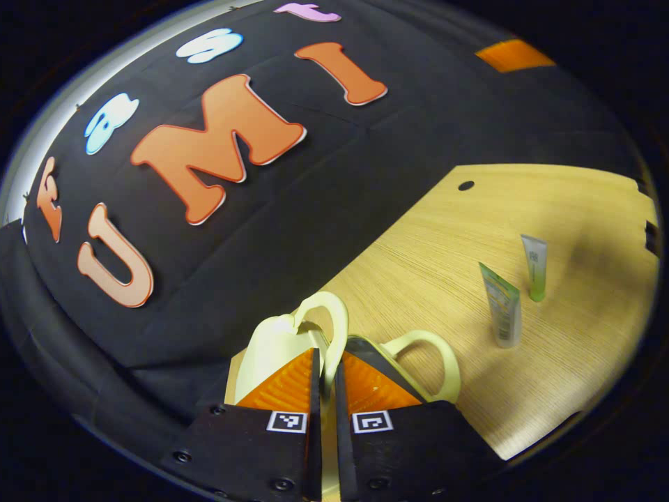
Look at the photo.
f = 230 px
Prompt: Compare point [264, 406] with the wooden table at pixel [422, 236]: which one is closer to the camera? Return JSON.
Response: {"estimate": "point [264, 406]"}

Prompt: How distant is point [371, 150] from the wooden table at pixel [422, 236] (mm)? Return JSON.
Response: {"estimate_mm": 333}

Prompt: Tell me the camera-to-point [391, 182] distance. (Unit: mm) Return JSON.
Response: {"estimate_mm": 666}

